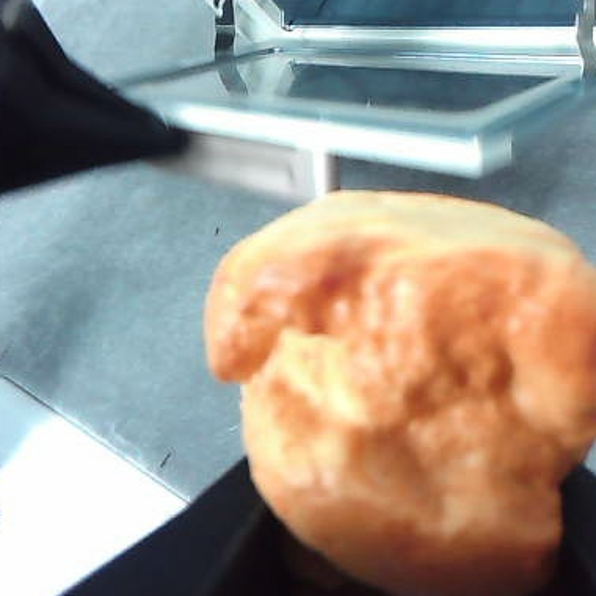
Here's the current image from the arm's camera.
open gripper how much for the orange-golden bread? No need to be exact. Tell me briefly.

It's about 47 millimetres across.

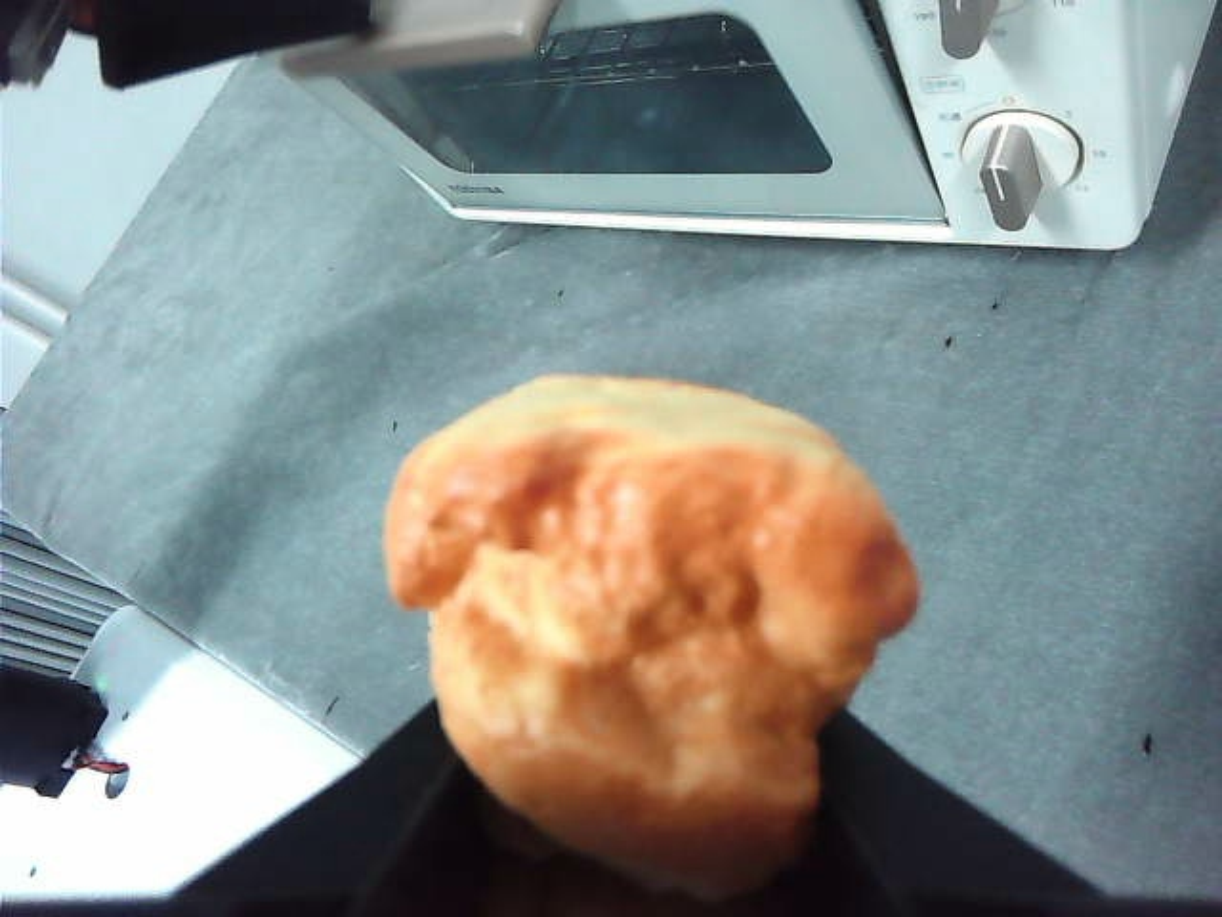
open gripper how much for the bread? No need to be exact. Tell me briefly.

It's about 47 millimetres across.

